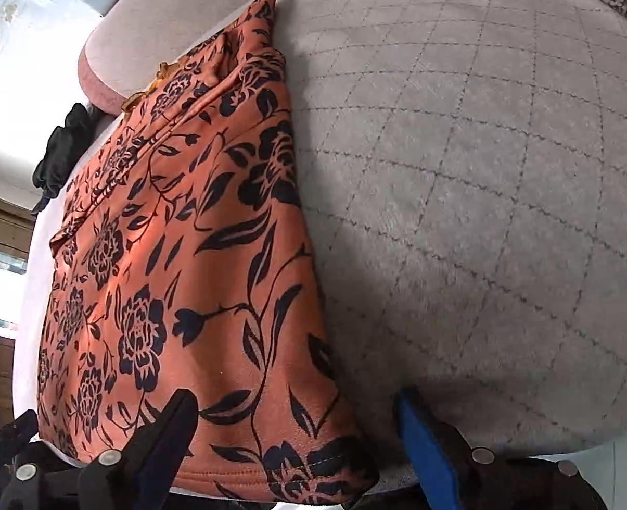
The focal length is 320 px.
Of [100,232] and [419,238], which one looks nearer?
[419,238]

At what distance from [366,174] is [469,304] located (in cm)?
8.0

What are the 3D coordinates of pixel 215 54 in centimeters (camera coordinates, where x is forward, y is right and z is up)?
(31.0, -10.7, 23.9)

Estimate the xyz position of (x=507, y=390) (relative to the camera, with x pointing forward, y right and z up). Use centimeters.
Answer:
(9.0, 6.9, -4.4)

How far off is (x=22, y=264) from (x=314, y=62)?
1503 millimetres

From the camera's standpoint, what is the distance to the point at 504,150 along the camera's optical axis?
0.116 m

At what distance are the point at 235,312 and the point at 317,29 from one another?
261mm

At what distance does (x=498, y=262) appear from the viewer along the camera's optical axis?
0.107m

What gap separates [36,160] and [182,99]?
1.244 metres

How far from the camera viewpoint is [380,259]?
134 millimetres

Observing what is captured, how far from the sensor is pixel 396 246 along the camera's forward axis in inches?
5.20

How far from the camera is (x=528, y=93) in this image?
11.6cm

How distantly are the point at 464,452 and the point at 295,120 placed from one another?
0.654 ft

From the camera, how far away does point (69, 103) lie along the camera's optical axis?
2.670 ft

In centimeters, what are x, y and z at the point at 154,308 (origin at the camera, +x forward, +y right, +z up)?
(19.0, -10.4, -3.3)

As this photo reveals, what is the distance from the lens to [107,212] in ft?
1.023

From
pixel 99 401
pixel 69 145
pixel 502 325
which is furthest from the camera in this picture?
pixel 69 145

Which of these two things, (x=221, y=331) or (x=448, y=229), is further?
(x=221, y=331)

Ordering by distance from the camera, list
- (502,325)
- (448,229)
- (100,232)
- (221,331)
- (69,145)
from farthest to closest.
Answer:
1. (69,145)
2. (100,232)
3. (221,331)
4. (448,229)
5. (502,325)

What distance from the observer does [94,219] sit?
1.098ft

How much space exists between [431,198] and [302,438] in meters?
0.111

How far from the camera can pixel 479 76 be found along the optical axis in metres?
0.136

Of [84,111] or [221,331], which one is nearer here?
[221,331]
